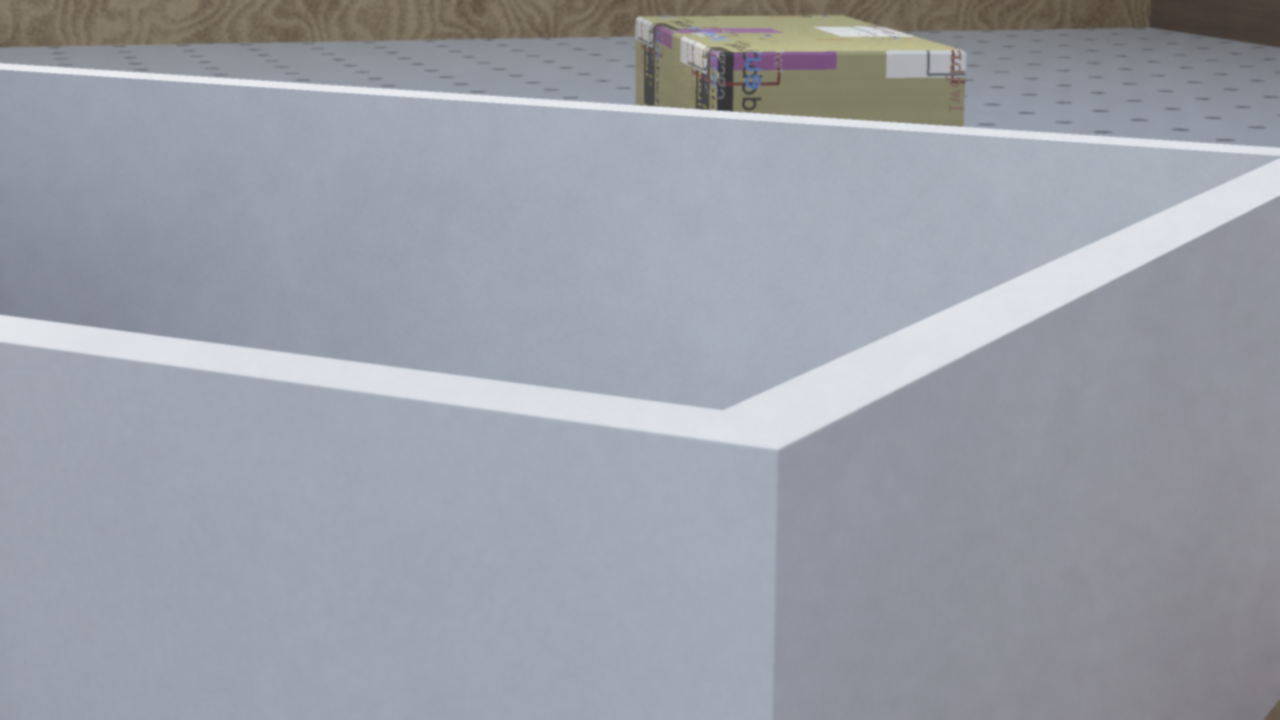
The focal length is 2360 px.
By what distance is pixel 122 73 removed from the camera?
0.45m

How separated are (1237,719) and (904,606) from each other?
0.13 m

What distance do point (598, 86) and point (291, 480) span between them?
0.99 m

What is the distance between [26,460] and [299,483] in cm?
3.0

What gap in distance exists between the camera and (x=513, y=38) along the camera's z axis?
1.47 m

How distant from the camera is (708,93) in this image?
59.1 cm

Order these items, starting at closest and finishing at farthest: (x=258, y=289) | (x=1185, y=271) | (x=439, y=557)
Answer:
(x=439, y=557) < (x=1185, y=271) < (x=258, y=289)

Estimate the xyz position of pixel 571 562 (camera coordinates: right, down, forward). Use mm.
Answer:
(-5, 16, 186)

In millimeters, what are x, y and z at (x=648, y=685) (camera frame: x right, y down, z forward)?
(1, 25, 185)

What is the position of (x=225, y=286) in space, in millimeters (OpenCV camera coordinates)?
(-77, -14, 442)

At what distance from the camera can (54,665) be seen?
215 mm

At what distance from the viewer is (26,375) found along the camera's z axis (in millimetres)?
210

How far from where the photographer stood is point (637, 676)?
0.18 metres

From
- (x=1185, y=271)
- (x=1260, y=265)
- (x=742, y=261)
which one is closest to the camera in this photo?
(x=1185, y=271)

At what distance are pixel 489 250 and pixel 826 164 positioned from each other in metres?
0.07

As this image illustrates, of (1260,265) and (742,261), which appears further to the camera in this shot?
(742,261)

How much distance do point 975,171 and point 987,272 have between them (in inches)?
0.63

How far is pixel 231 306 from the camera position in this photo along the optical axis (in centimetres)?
44.2

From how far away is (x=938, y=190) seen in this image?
37.0 cm

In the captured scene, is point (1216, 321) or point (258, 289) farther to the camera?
point (258, 289)

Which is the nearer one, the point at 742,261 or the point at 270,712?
the point at 270,712

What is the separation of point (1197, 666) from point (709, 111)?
0.14 m

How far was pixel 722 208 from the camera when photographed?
1.276ft
